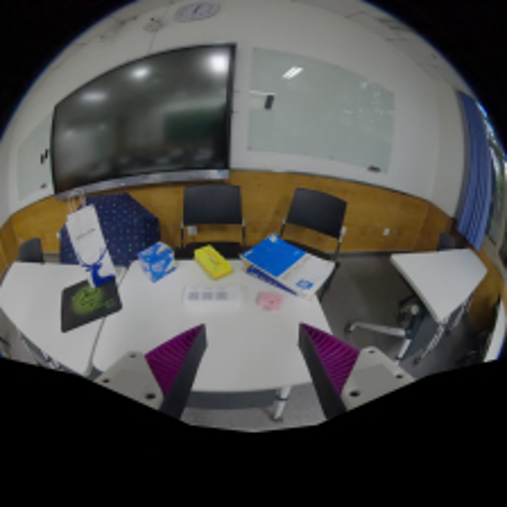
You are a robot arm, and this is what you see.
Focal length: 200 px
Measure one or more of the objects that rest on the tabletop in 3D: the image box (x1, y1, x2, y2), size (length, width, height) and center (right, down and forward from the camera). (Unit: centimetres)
1. white power strip: [183, 285, 244, 308]; [18.0, 6.7, 2.8]; [-12.3, 13.9, 59.7] cm
2. pink sticky note pad: [258, 292, 283, 310]; [7.6, 5.6, 1.9]; [5.2, 14.8, 61.4] cm

